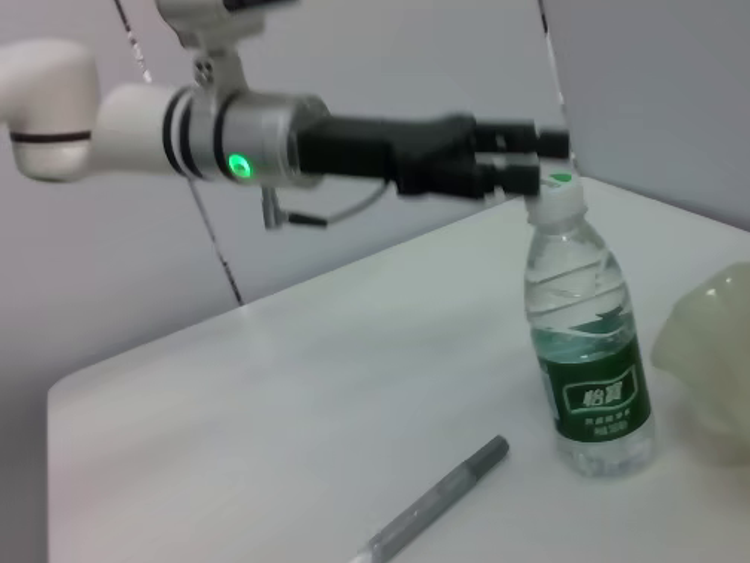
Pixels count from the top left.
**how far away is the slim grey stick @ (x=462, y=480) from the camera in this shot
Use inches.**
21.3

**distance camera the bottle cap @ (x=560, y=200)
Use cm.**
46.7

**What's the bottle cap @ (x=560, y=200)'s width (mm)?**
30

